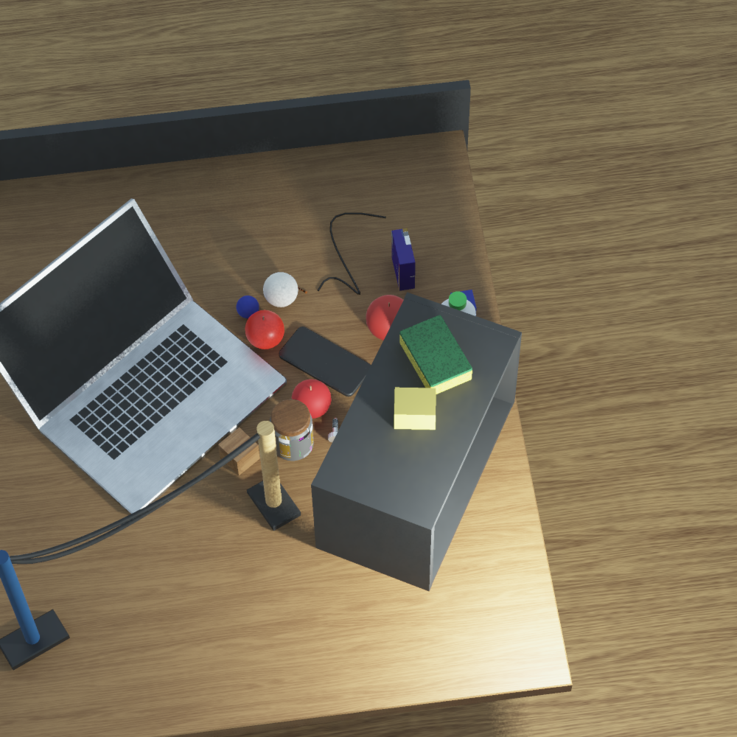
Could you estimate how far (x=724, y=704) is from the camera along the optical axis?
12.124ft

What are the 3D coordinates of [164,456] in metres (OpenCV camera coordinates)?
(-0.339, 0.146, 3.233)

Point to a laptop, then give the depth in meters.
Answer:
(127, 362), 3.328 meters

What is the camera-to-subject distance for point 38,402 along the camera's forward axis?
325.2 centimetres

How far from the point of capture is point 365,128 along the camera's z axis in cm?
355.7

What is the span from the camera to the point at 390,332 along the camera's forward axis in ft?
10.203

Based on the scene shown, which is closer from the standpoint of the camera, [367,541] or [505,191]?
[367,541]

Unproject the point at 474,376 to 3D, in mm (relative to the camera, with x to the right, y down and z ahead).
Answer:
(168, 13, 3065)

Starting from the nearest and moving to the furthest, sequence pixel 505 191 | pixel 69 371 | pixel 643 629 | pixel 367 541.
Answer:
pixel 367 541 < pixel 69 371 < pixel 643 629 < pixel 505 191

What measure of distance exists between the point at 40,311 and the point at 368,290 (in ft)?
1.892

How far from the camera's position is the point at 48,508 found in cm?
319.8

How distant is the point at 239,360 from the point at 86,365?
260 millimetres

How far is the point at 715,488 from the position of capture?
12.912 feet

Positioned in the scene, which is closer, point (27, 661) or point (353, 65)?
point (27, 661)

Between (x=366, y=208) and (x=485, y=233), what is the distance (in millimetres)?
805

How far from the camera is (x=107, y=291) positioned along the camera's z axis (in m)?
3.289

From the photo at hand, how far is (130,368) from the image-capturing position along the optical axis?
130.74 inches

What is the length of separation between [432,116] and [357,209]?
0.740 ft
